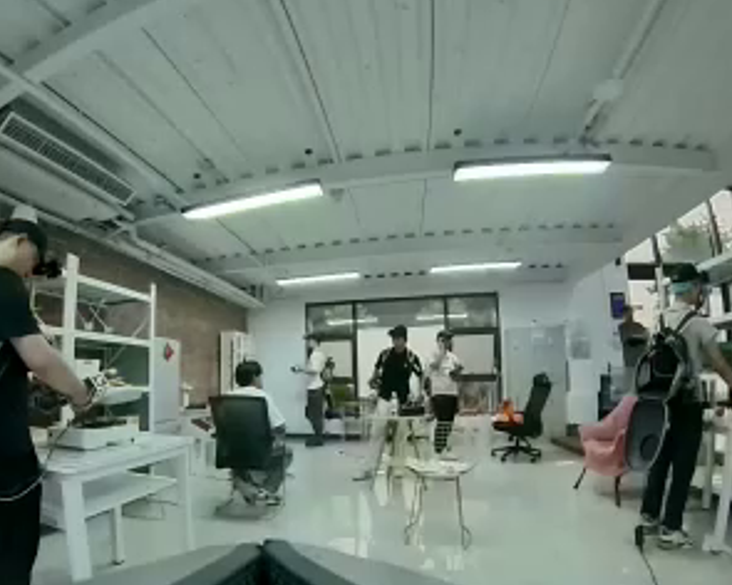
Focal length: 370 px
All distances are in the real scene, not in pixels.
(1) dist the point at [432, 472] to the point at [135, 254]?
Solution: 320.4 centimeters
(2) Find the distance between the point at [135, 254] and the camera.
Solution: 318.3 centimeters
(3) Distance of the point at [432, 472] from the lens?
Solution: 212.9 centimeters
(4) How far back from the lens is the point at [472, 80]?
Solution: 227.4 centimeters
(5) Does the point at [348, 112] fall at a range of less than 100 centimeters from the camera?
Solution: no
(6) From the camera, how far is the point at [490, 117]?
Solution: 263.6 centimeters
